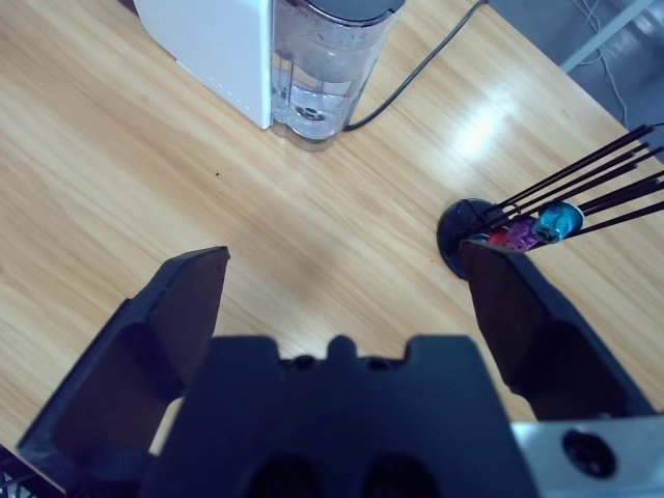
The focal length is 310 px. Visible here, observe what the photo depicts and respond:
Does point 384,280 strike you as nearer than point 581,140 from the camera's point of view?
Yes

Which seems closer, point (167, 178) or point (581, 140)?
point (167, 178)

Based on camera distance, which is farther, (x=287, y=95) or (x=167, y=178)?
(x=167, y=178)

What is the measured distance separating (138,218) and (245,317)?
144 millimetres

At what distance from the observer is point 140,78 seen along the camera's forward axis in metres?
0.33

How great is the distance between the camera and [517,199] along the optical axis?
1.083 ft

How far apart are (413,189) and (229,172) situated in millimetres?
216

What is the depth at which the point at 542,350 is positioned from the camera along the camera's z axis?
76 mm

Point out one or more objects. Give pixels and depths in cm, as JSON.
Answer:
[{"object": "capsule rack", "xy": [516, 219], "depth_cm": 28.8}]

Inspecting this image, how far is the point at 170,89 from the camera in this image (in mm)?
336

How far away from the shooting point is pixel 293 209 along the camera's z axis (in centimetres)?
34.2

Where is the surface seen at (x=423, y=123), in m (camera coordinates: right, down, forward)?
(0.109, -0.183, 0.404)

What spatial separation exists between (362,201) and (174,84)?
0.24m

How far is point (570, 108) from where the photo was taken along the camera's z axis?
472mm

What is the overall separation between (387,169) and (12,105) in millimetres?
402

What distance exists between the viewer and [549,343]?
0.07m

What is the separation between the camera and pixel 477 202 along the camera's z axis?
1.270 ft

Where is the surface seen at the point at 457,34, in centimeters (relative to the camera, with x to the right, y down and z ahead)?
(17.1, -33.7, 44.9)
